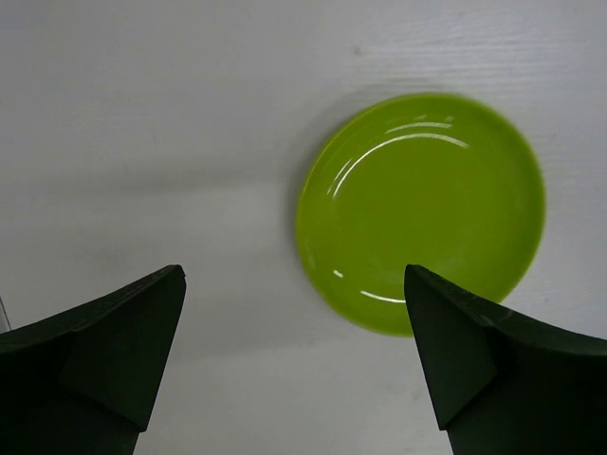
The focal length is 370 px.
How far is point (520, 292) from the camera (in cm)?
25.2
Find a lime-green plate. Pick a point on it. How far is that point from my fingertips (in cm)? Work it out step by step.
Where the fingertips would meet: at (291, 273), depth ≈ 14.9 cm
Lime-green plate: at (427, 180), depth ≈ 22.6 cm
Forward = object depth − fingertip depth = 22.6 − 14.9 = 7.7 cm
Right of the fingertips ≈ 8.0 cm
Down from the fingertips ≈ -4.8 cm
Straight-line distance = √(forward² + right² + down²) = √(7.7² + 8.0² + (-4.8)²) = 12.1 cm
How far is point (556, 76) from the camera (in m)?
0.217
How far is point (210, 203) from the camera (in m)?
0.233
